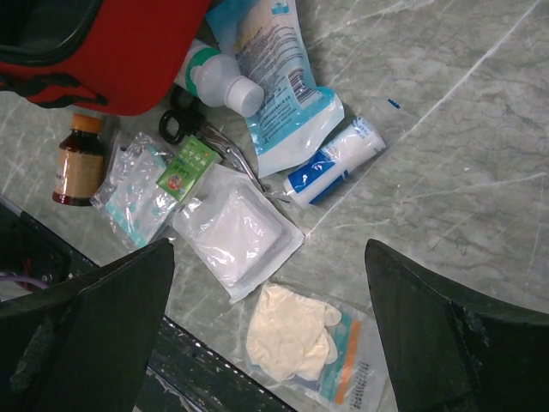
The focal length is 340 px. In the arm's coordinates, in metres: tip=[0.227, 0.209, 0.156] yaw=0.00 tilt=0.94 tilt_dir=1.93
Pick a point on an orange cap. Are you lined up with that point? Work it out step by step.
Orange cap: at (84, 124)
Going straight down, the gripper lands at: (353, 223)
Gap right in the picture ≈ -0.286 m
Gap up in the picture ≈ 0.101 m
Picture right, in the arm's axes = (cos(yaw), sin(yaw)) = (cos(0.00), sin(0.00)) = (1.000, 0.000)
Picture up, in the arm's axes = (-sin(yaw), cos(yaw)) = (0.000, 1.000)
Move = gap right × picture right + gap up × picture up = -0.286 × (1.000, 0.000) + 0.101 × (0.000, 1.000) = (-0.286, 0.101) m
Target = tip + move = (0.227, 0.209) + (-0.286, 0.101) = (-0.059, 0.310) m
Length of the move = √((-0.286)² + 0.101²) = 0.303 m
Lined up (within 0.02 m)? 0.303 ≥ 0.02, so no
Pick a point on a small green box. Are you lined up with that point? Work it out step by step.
Small green box: at (184, 172)
Going straight down, the gripper lands at: (353, 223)
Gap right in the picture ≈ -0.153 m
Gap up in the picture ≈ 0.045 m
Picture right, in the arm's axes = (cos(yaw), sin(yaw)) = (cos(0.00), sin(0.00)) = (1.000, 0.000)
Picture up, in the arm's axes = (-sin(yaw), cos(yaw)) = (0.000, 1.000)
Move = gap right × picture right + gap up × picture up = -0.153 × (1.000, 0.000) + 0.045 × (0.000, 1.000) = (-0.153, 0.045) m
Target = tip + move = (0.227, 0.209) + (-0.153, 0.045) = (0.074, 0.254) m
Length of the move = √((-0.153)² + 0.045²) = 0.159 m
Lined up (within 0.02 m)? 0.159 ≥ 0.02, so no
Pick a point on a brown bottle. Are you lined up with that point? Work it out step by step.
Brown bottle: at (81, 150)
Going straight down, the gripper lands at: (353, 223)
Gap right in the picture ≈ -0.287 m
Gap up in the picture ≈ 0.072 m
Picture right, in the arm's axes = (cos(yaw), sin(yaw)) = (cos(0.00), sin(0.00)) = (1.000, 0.000)
Picture up, in the arm's axes = (-sin(yaw), cos(yaw)) = (0.000, 1.000)
Move = gap right × picture right + gap up × picture up = -0.287 × (1.000, 0.000) + 0.072 × (0.000, 1.000) = (-0.287, 0.072) m
Target = tip + move = (0.227, 0.209) + (-0.287, 0.072) = (-0.060, 0.281) m
Length of the move = √((-0.287)² + 0.072²) = 0.296 m
Lined up (within 0.02 m)? 0.296 ≥ 0.02, so no
